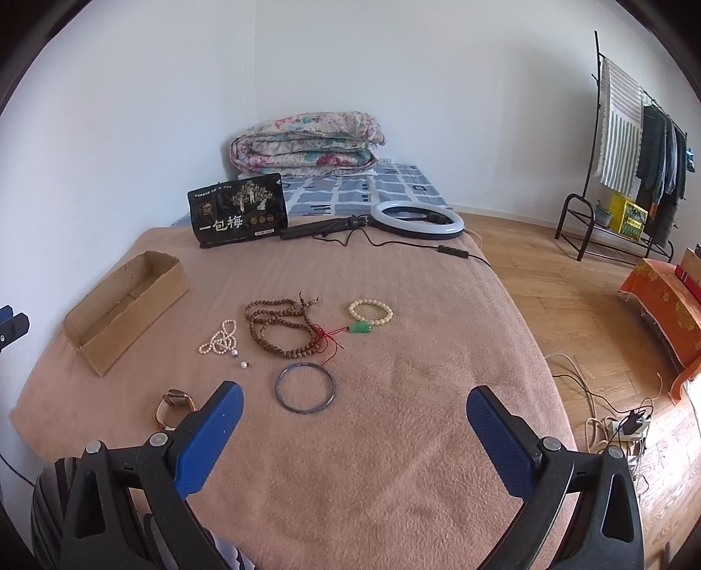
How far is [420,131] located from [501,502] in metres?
1.805

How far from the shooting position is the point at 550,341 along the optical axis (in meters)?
0.781

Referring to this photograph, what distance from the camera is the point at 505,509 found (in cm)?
17.6

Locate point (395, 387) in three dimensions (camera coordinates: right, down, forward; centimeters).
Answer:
(5.1, 9.7, 30.5)

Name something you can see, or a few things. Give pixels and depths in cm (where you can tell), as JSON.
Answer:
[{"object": "folded stand", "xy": [325, 227], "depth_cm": 61.8}, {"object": "small pearl string", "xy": [219, 340]}, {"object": "open cardboard box", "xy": [127, 307], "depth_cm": 31.8}, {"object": "black snack bag", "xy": [239, 211], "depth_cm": 57.6}, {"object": "clothes rack", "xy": [631, 145]}, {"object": "orange-covered stand", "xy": [666, 307]}]

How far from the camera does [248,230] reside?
1.975ft

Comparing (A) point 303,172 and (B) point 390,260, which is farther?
(A) point 303,172

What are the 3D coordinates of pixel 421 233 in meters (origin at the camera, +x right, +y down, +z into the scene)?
(0.160, -0.166, 0.601)

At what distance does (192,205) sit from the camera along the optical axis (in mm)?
537

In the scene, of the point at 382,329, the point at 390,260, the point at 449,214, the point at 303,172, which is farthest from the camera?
the point at 303,172

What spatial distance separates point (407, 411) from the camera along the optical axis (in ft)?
0.911

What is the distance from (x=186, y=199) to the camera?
2.920ft

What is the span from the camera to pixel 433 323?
0.387 meters

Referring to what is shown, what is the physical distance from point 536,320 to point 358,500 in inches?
38.70

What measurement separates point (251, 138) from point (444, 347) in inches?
49.47

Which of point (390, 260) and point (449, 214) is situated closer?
point (390, 260)

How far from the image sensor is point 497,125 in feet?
4.269

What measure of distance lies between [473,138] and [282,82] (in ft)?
4.197
